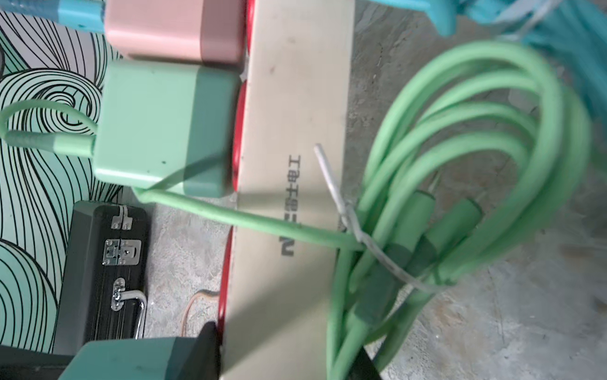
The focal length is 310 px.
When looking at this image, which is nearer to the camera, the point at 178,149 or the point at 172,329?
the point at 178,149

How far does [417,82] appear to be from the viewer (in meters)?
0.074

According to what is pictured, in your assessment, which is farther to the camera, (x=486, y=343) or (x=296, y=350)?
(x=486, y=343)

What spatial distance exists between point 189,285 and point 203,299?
1.25 inches

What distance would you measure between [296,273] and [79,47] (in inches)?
24.86

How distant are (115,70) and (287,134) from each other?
0.060m

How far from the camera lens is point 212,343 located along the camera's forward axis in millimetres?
84

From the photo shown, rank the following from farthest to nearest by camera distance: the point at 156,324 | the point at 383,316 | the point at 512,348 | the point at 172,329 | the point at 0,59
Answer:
the point at 0,59
the point at 156,324
the point at 172,329
the point at 512,348
the point at 383,316

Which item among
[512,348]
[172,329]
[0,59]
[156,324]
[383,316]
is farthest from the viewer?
[0,59]

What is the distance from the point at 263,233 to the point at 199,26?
5.7cm

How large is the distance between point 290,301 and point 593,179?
12.2 centimetres

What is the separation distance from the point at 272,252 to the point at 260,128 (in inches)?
1.19

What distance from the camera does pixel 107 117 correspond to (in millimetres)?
93

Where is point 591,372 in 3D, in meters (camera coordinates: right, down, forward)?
(0.099, 0.059, 0.125)

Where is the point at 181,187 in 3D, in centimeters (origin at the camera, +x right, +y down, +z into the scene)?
(-3.6, -0.1, 9.1)

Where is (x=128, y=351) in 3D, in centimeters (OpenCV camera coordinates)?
(-6.0, 5.1, 10.7)

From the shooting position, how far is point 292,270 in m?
0.081

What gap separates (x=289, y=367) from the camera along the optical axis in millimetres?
81

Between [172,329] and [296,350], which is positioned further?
[172,329]

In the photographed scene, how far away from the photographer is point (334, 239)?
0.078 meters

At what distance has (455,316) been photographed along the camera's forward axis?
154 mm

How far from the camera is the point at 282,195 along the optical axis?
8.2 cm

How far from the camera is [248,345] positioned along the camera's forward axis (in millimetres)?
80
